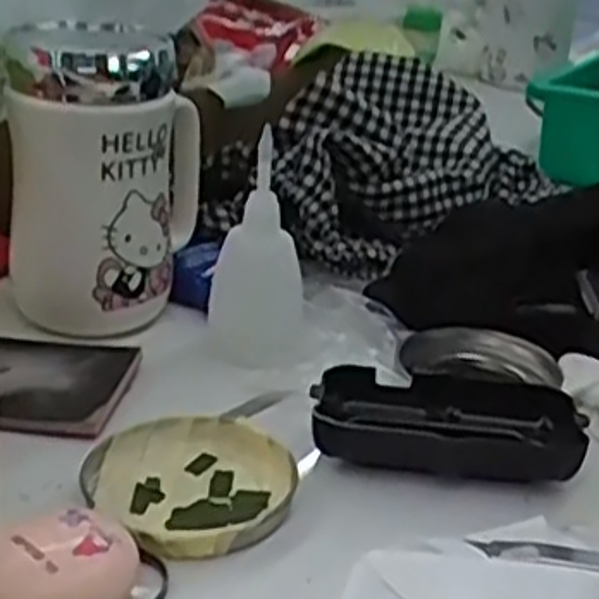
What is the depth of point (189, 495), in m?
0.393
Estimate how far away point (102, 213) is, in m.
0.475
